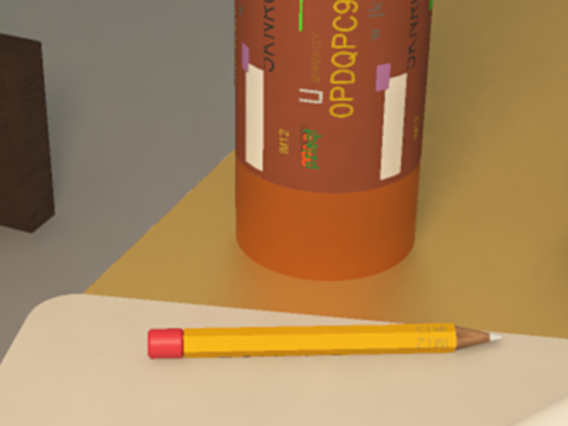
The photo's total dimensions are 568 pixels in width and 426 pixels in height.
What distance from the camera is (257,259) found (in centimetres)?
53.8

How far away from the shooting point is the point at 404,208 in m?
0.529

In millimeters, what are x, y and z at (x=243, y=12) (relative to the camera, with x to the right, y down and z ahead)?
(-15, -75, 495)

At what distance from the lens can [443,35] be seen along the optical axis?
0.755m

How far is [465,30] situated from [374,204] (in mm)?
277

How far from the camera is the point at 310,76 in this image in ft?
1.593

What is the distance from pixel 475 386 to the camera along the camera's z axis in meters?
0.469

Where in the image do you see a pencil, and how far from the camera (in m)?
[311,340], 0.478 m

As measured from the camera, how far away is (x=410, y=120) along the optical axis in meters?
0.510

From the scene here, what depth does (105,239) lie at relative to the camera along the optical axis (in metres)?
2.275

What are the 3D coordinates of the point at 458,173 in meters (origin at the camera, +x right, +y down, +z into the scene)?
(0.081, -0.018, 0.610)

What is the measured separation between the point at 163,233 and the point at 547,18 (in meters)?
0.329

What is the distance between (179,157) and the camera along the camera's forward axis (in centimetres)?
254.3
